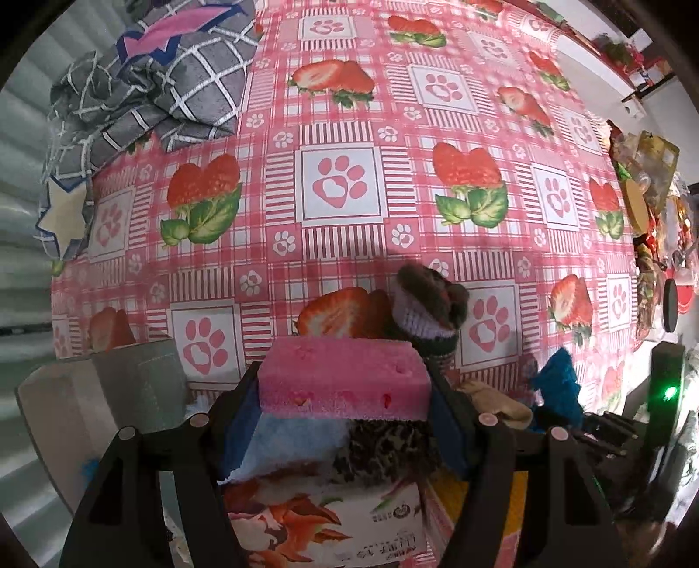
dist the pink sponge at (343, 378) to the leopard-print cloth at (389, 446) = 8.1 centimeters
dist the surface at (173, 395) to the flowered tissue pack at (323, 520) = 14.5 centimeters
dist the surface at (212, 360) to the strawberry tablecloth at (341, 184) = 17.9 centimeters
